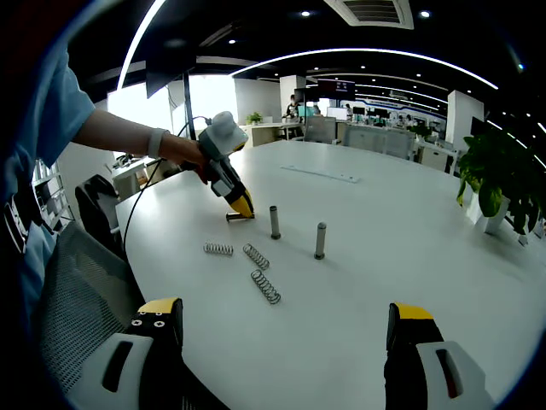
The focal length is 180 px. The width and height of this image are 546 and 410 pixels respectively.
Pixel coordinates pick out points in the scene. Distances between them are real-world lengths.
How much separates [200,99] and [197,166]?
15.464 ft

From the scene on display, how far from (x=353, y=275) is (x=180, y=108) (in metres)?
1.188

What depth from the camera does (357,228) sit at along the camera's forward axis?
1.055ft

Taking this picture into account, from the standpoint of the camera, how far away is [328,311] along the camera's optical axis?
0.189 meters

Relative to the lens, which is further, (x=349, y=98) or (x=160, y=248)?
(x=349, y=98)

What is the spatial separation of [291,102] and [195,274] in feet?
16.088

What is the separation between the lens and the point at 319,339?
15.9cm

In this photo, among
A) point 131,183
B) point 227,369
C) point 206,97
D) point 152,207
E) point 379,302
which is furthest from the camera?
point 206,97

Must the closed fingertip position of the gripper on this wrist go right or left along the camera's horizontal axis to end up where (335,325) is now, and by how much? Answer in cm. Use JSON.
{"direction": "right", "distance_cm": 5.8}

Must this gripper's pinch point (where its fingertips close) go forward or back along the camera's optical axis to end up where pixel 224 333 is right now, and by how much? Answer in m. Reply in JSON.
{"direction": "forward", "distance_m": 0.042}

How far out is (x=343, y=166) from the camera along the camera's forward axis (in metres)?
0.659

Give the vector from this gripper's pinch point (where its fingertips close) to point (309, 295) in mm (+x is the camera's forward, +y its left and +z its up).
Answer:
(85, -31, -37)

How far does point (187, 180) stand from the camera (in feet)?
2.055

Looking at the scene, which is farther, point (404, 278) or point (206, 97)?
point (206, 97)

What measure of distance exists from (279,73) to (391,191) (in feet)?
19.320

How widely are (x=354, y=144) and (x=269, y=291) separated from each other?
113.2 cm

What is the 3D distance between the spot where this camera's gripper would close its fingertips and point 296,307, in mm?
87

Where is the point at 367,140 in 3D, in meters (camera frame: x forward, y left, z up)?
(0.990, -0.553, 0.494)

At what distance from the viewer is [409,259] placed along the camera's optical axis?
0.240 m

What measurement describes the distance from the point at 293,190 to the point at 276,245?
8.88 inches

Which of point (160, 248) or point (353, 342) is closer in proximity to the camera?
point (353, 342)

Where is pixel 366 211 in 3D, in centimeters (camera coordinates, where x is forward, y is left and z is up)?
(37.1, -19.0, 1.4)

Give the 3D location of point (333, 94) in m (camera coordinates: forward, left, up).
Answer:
(2.226, -0.815, 1.895)

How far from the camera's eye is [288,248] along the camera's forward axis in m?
0.289

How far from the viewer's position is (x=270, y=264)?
261 mm

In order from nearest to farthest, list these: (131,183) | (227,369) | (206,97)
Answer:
(227,369), (131,183), (206,97)

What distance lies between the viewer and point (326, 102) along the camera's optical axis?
410.1cm
